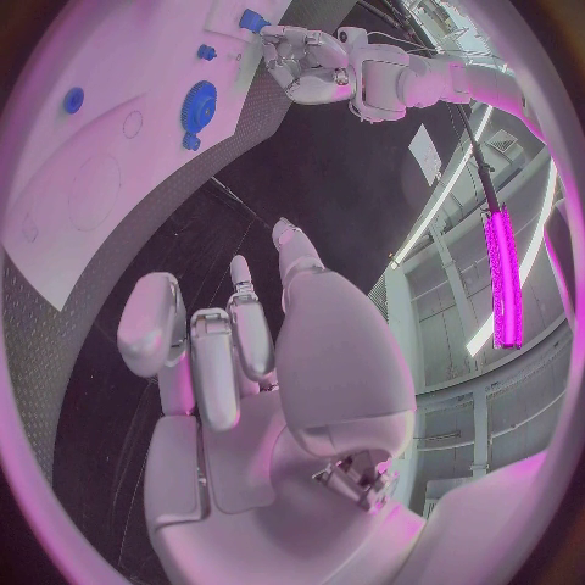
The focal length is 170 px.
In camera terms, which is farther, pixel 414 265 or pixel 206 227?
pixel 414 265

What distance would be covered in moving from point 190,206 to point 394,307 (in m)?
2.38

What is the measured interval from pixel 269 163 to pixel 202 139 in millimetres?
728

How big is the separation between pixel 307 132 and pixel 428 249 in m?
3.13

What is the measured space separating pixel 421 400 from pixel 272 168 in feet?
6.88

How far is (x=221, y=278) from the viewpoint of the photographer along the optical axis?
0.78 metres

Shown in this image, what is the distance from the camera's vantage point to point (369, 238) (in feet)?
3.27

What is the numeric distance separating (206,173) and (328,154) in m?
0.76

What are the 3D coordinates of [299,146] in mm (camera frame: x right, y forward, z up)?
(67, 779, 641)

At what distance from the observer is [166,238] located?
0.65 meters

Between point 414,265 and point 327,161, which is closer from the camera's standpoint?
point 327,161

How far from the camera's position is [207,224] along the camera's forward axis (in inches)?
31.17

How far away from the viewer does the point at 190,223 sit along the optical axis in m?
0.74

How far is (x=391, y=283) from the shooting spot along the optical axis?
220.2 centimetres

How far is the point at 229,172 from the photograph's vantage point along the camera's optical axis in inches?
33.27

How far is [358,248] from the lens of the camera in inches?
40.57

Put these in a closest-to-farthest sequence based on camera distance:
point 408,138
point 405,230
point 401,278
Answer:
point 408,138, point 405,230, point 401,278

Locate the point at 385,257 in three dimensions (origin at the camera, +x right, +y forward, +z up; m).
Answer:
(0.705, 1.048, 0.192)

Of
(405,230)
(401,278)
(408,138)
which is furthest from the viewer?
(401,278)

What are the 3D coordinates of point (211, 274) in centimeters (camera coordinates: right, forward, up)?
(-37.0, 75.7, 6.5)

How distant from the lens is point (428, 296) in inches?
93.30

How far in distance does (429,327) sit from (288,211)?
2954 millimetres
